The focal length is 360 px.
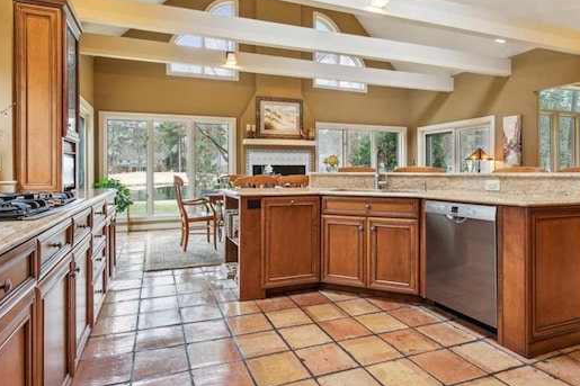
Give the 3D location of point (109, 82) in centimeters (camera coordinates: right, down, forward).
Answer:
(-326, -200, 628)

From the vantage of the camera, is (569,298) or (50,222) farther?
(569,298)

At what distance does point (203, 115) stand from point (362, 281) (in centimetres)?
506

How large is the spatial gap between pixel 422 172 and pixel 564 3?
3.65 meters

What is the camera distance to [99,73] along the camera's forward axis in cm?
620

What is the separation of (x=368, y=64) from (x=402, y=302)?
6768mm

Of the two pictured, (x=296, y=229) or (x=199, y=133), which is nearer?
(x=296, y=229)

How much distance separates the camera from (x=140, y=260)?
4318 mm

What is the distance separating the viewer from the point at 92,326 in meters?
2.40

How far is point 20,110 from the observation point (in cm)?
246

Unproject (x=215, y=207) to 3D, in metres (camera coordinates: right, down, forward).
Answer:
(-0.98, 0.19, 4.67)

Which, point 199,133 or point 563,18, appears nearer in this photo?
point 563,18

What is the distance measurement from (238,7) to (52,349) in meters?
7.06

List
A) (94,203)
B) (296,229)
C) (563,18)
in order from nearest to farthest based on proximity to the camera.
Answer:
(94,203), (296,229), (563,18)

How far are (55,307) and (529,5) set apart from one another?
6.54m

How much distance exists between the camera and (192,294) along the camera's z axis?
3.14 m

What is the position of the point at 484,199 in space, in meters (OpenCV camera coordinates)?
(1.24, 0.04, 2.31)

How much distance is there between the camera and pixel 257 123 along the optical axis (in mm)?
7004

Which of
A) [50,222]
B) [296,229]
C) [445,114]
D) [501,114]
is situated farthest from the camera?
[445,114]

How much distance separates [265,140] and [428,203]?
4612mm

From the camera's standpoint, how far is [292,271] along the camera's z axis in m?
3.12

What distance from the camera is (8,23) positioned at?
2.37 meters

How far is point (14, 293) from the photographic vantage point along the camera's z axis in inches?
40.2
